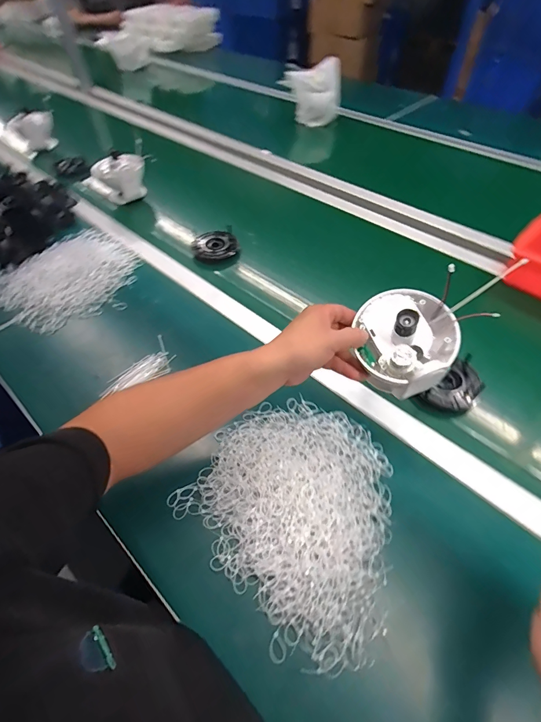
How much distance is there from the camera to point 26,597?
8.75 inches

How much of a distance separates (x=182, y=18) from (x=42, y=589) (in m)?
2.136

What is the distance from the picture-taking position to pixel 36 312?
2.263 ft

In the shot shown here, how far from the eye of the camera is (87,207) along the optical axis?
94.2 centimetres

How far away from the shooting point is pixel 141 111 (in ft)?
4.264

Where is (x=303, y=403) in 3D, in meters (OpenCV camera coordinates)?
(0.050, 0.064, 0.552)

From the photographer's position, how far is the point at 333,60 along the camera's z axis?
1.139 m

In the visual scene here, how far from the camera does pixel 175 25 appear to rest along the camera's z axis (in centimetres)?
164.9

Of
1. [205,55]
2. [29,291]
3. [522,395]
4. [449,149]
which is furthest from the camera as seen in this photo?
[205,55]

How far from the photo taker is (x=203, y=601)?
1.324 ft

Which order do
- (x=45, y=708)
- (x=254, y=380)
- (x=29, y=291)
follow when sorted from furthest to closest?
(x=29, y=291) → (x=254, y=380) → (x=45, y=708)

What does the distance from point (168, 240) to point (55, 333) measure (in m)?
0.442

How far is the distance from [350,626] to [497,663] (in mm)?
167

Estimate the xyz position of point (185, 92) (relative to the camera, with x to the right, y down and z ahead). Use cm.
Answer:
(-43.8, -138.4, 190.2)

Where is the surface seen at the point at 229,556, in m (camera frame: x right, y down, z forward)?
(-0.048, 0.226, 0.426)

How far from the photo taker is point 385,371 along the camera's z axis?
0.419 metres

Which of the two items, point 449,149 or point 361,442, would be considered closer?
point 361,442

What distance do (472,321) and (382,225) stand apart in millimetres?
340

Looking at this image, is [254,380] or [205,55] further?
[205,55]

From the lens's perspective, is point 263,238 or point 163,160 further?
point 263,238

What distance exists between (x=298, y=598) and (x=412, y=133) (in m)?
1.370

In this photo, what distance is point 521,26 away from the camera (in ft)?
5.626

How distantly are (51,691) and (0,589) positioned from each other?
61 mm
